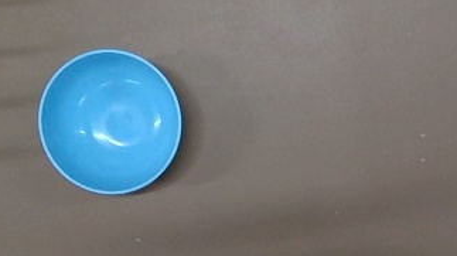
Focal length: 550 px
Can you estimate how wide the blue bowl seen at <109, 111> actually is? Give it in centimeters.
13.5 centimeters
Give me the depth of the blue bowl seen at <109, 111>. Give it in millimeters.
550 millimeters
